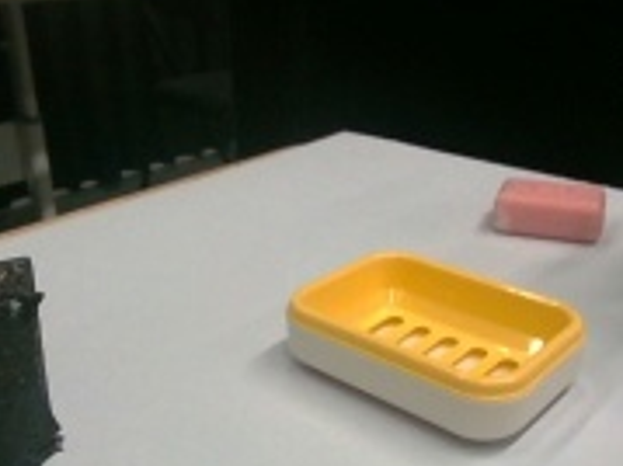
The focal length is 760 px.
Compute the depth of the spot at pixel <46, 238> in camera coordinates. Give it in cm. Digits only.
54.8
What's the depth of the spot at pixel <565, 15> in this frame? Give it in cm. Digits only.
86.8
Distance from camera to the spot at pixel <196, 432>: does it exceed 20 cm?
yep
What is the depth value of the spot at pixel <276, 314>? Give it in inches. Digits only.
17.1
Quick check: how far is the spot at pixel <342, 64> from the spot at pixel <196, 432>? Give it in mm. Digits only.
924
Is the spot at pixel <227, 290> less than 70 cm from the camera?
yep
